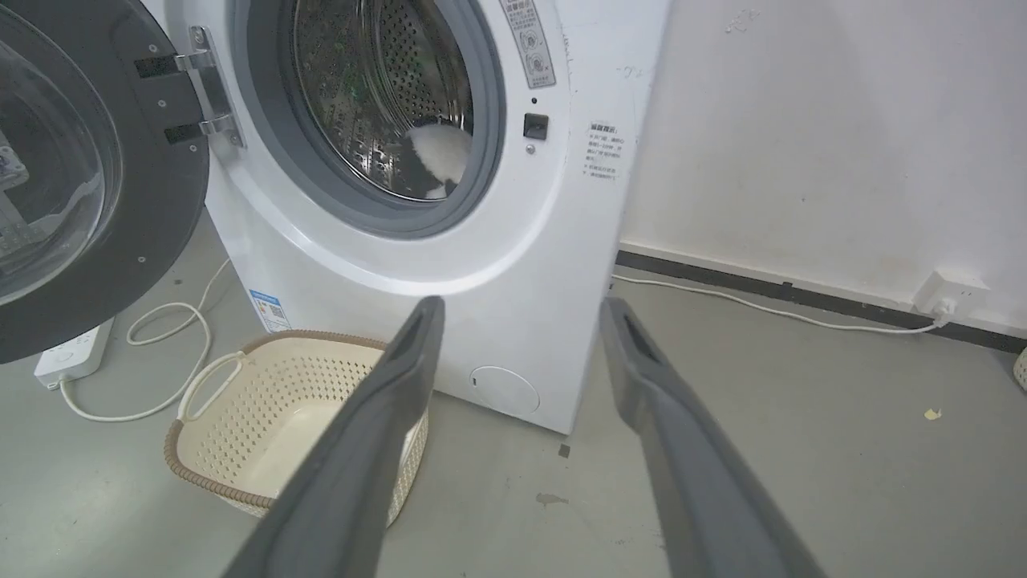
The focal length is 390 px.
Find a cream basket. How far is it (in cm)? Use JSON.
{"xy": [237, 444], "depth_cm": 55.8}
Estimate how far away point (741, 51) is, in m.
0.68
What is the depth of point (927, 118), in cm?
64.6
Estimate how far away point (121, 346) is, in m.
0.77
